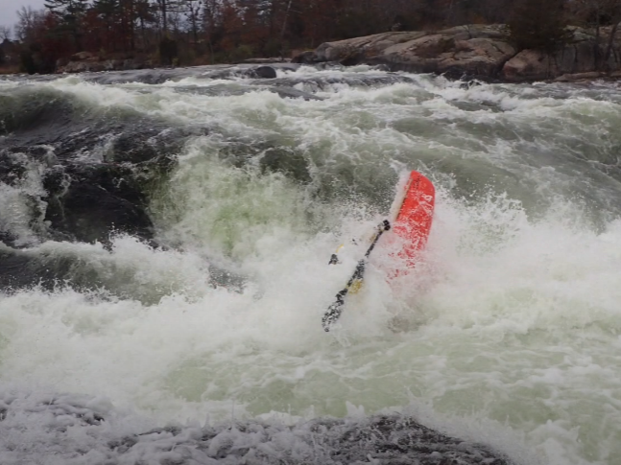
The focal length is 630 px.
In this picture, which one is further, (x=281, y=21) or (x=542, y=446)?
(x=281, y=21)

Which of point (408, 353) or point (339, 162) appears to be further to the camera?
point (339, 162)

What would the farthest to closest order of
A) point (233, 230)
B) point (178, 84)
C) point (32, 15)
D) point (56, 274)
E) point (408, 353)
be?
1. point (32, 15)
2. point (178, 84)
3. point (233, 230)
4. point (56, 274)
5. point (408, 353)

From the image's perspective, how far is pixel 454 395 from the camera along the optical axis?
3649 millimetres

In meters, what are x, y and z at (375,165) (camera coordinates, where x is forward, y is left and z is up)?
(7.07, -0.72, 0.75)

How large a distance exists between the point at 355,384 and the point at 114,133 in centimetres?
491

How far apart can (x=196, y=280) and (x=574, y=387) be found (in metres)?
2.94

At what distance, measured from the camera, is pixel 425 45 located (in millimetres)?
21647

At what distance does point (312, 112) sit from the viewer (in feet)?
29.8

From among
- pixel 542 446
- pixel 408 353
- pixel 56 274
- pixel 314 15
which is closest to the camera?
pixel 542 446

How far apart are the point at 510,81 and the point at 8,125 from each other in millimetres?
14224

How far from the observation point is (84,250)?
5.52 metres

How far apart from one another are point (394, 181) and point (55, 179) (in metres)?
3.63

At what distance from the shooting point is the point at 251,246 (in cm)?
601

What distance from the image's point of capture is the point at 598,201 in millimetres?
7174

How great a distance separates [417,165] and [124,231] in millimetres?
3302

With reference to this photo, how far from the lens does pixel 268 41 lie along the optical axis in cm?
3426

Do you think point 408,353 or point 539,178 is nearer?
point 408,353

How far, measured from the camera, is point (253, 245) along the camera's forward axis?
601 cm

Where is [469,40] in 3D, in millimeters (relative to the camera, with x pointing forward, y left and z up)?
(20681, -5093, 6184)

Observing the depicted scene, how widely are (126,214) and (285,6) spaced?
34793 mm

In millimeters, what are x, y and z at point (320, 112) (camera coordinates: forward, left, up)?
(9180, -129, 1749)

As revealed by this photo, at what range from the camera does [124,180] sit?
260 inches
